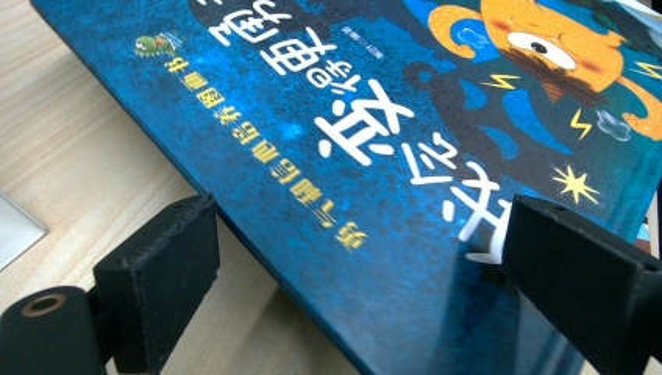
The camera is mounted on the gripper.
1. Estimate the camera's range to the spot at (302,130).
About 0.114 metres from the camera.
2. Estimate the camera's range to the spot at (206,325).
About 0.120 metres from the camera.
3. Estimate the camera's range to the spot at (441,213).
About 0.103 metres from the camera.
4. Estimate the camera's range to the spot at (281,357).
About 0.119 metres from the camera.
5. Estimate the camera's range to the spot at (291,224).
About 0.094 metres from the camera.
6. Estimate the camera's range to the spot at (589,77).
About 0.173 metres from the camera.
